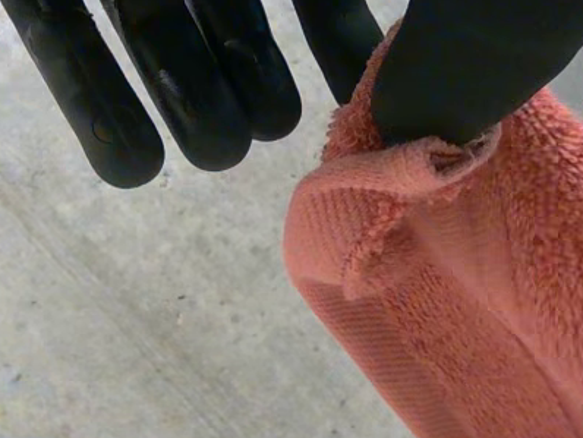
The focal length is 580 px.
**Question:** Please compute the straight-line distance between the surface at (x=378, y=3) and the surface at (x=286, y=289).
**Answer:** 62.3cm

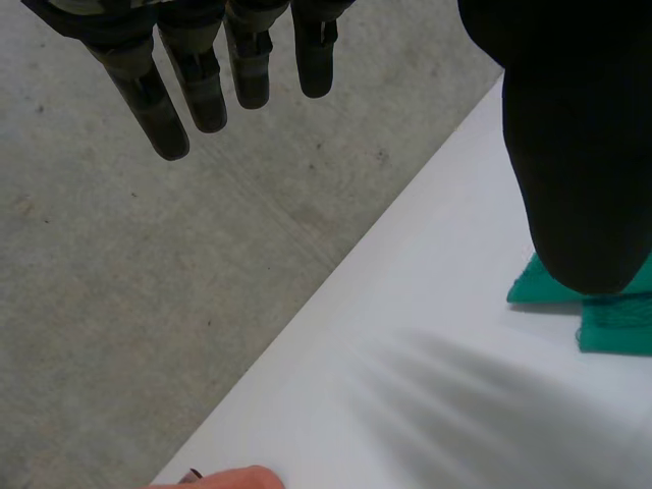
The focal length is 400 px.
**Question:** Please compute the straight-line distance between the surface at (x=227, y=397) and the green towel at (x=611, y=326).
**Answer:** 55.7cm

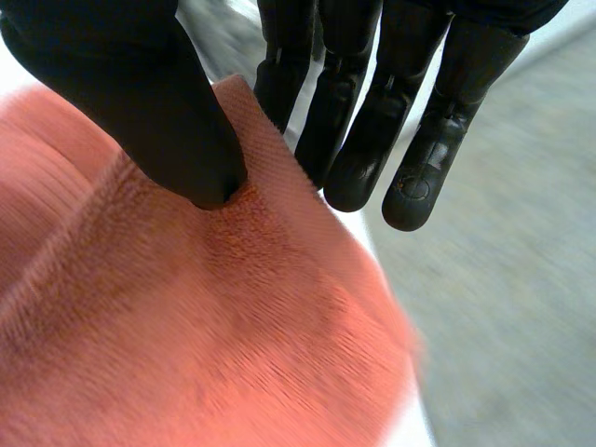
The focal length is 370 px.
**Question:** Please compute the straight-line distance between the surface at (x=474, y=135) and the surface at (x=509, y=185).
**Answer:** 15.0cm

